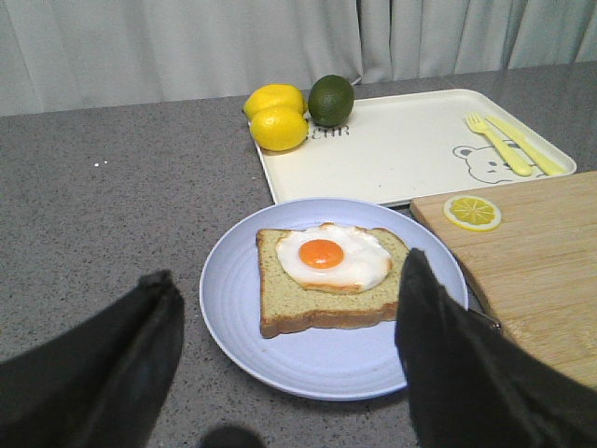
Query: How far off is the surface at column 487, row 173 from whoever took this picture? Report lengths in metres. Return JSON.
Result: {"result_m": 0.57}
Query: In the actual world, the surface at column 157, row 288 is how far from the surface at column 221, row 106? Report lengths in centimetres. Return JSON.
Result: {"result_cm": 67}
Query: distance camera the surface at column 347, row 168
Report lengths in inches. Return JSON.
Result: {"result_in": 23}
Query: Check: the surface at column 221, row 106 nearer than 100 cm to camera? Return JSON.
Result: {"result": true}
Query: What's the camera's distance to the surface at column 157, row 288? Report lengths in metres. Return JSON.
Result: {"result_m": 0.10}
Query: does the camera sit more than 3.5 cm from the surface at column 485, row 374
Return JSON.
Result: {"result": true}
